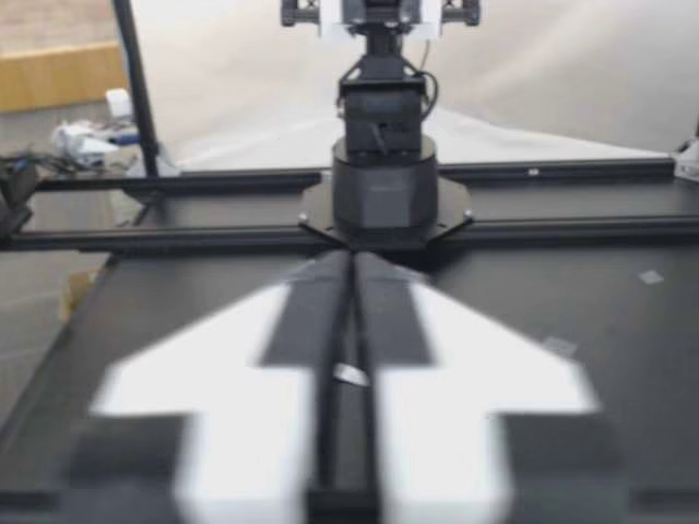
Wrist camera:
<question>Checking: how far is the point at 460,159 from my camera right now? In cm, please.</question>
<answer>The depth is 103.3 centimetres.</answer>
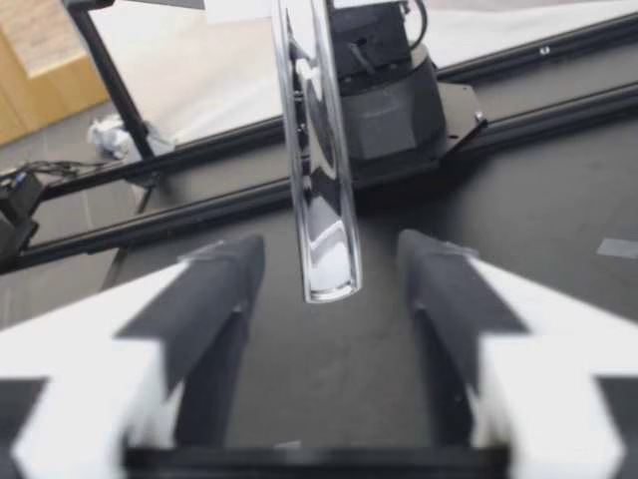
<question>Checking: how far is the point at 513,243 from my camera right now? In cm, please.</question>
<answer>The depth is 51.8 centimetres.</answer>
